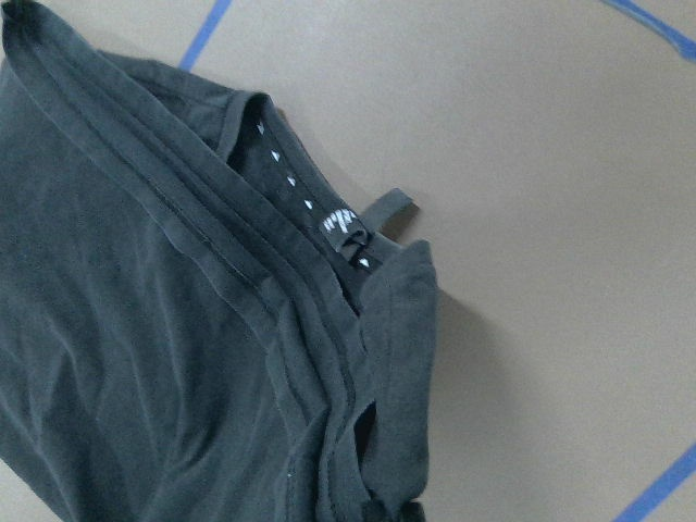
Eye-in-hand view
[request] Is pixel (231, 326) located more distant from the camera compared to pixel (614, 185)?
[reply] Yep
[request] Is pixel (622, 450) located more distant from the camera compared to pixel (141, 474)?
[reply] Nope
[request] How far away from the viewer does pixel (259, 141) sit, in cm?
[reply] 32.8cm
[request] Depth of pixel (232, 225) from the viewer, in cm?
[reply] 31.4cm
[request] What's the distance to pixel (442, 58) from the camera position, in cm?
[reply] 29.5cm
